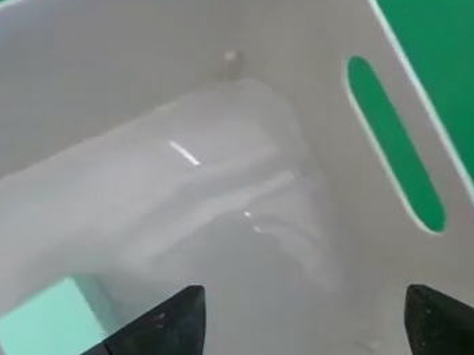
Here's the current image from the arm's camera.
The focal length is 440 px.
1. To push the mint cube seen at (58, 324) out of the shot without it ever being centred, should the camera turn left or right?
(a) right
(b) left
a
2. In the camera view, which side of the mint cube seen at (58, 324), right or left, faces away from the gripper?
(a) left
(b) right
a
